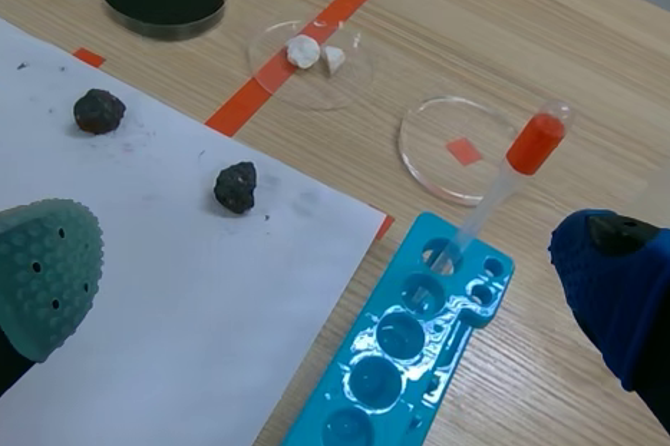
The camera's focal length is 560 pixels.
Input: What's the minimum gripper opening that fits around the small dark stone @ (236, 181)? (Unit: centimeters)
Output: It's about 2.1 cm across.
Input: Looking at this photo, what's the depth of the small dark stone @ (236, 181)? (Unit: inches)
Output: Depth: 12.1 in.
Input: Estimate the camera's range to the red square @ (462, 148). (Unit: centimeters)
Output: It's roughly 38.0 cm from the lens.
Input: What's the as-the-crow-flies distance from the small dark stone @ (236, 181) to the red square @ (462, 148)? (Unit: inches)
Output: Somewhere around 6.1 in.
